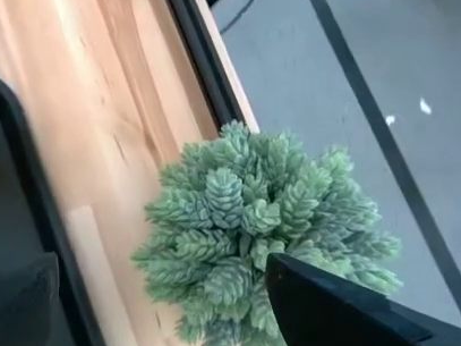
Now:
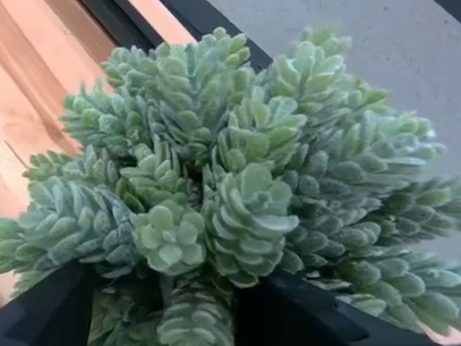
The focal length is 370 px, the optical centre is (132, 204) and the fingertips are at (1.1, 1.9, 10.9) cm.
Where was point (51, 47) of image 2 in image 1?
[163, 82]
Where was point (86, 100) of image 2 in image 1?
[232, 145]
